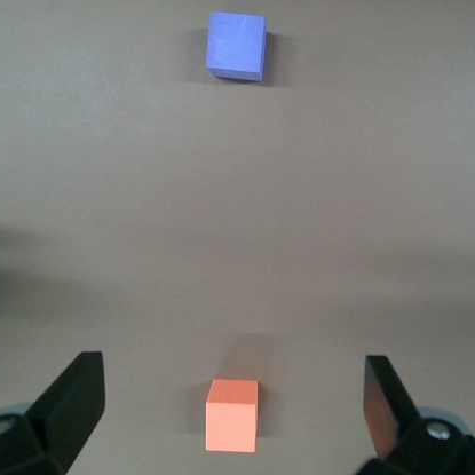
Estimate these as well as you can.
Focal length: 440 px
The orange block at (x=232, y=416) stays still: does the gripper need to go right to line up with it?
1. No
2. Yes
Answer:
1
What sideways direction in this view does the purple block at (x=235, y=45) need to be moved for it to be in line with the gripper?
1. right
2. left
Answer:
1
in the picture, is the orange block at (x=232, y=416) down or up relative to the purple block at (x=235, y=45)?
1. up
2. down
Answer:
2
